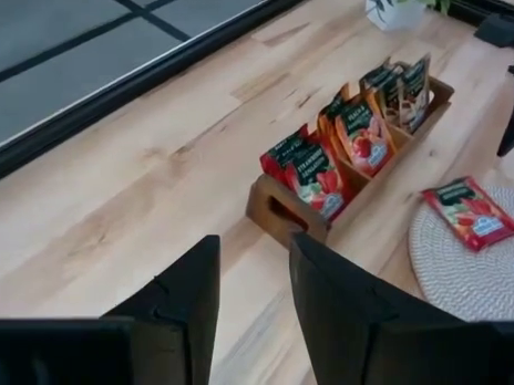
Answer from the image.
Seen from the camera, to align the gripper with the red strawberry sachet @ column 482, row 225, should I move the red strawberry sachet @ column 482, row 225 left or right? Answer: left
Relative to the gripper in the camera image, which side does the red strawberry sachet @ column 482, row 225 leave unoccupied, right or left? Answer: left
